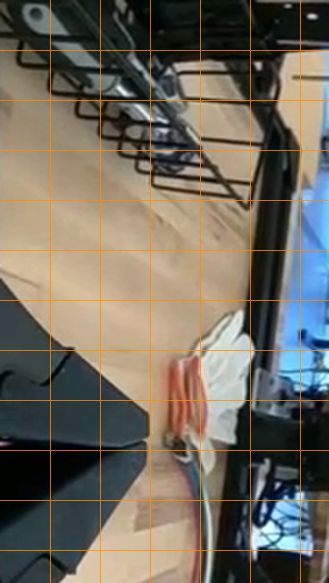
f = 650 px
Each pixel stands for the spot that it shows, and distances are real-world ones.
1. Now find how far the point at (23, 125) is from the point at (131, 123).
0.100 m.
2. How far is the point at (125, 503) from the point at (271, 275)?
0.339 m.
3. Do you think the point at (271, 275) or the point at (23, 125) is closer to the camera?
The point at (23, 125).
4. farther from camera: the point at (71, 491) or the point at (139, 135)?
The point at (139, 135).
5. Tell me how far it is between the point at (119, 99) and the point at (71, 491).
0.357 m.
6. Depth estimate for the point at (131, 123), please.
0.436 m.
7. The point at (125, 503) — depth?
0.448 m.
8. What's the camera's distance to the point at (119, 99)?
0.405 m.
